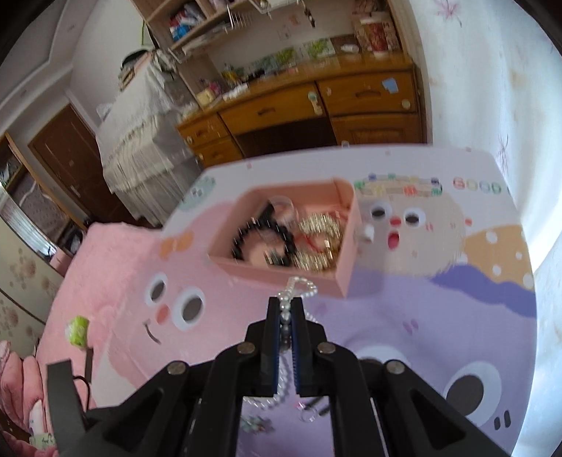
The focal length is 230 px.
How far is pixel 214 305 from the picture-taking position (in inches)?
11.07

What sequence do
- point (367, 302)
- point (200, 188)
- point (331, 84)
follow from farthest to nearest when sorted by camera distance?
point (331, 84) → point (200, 188) → point (367, 302)

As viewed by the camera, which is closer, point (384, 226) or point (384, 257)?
point (384, 257)

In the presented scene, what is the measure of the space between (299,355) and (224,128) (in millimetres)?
1111

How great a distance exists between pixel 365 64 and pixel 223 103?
63.2cm

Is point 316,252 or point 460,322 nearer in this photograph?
point 460,322

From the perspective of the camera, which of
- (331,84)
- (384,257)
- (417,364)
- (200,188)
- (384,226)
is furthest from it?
(331,84)

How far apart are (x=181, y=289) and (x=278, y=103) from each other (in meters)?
0.768

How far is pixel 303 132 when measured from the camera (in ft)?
3.260

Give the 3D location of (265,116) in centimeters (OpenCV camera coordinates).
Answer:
(-6.6, -47.8, 87.0)

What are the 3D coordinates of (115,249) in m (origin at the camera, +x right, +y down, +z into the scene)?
(-0.821, 0.089, 0.885)

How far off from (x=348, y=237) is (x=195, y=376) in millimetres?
182

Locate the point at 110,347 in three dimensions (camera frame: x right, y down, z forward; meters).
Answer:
(-0.359, 0.238, 0.316)

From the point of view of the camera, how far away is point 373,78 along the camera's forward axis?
1.861 ft

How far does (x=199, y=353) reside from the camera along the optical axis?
0.788 feet

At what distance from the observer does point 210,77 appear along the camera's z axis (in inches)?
46.96

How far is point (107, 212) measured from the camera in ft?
8.195

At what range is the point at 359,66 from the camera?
1.874ft

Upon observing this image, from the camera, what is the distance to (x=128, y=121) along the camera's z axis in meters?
1.232

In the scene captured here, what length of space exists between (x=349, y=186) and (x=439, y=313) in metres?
0.171

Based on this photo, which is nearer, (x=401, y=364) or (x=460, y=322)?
(x=401, y=364)

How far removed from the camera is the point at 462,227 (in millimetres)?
202

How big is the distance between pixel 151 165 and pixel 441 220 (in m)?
1.582
